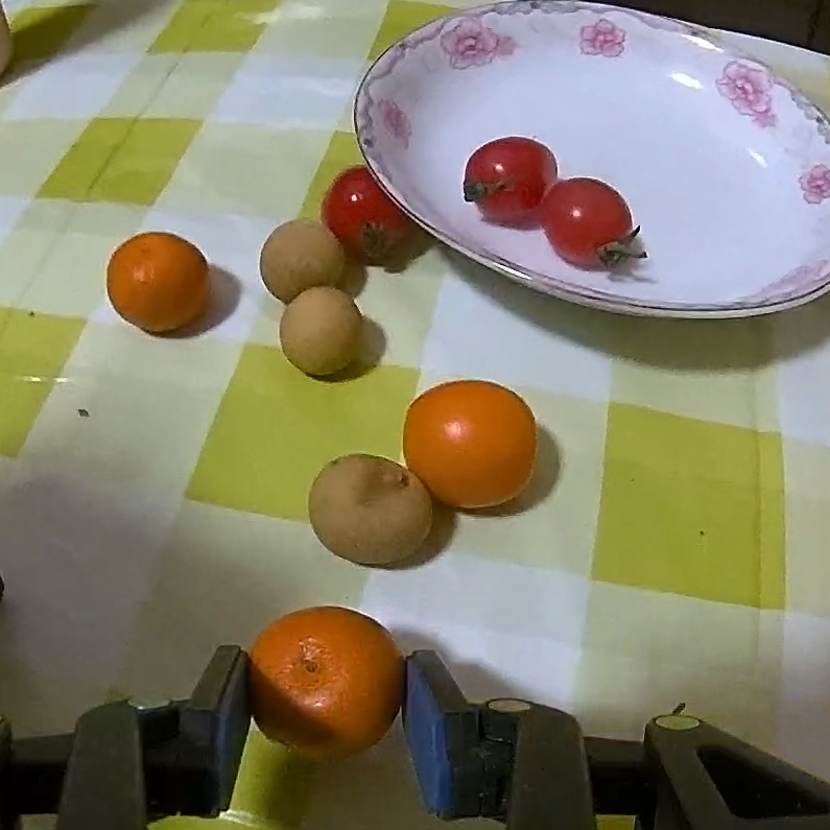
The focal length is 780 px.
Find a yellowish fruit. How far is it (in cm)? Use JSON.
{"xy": [371, 508], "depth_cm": 18.5}
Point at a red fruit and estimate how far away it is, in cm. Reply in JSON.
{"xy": [511, 173], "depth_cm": 23.0}
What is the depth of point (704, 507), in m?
0.199
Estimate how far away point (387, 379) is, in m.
0.231
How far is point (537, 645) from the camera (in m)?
0.187
